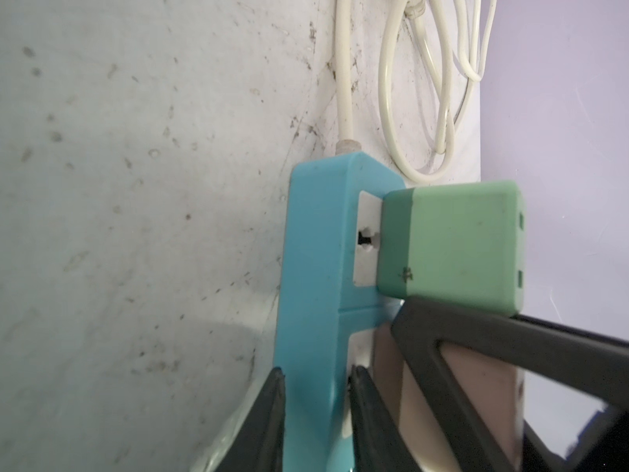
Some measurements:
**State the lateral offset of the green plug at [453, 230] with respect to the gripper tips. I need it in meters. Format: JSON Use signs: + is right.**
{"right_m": 0.044}

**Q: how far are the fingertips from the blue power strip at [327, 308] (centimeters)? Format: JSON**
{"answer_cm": 2.6}

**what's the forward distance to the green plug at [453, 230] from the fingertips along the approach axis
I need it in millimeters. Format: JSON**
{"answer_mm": 16}

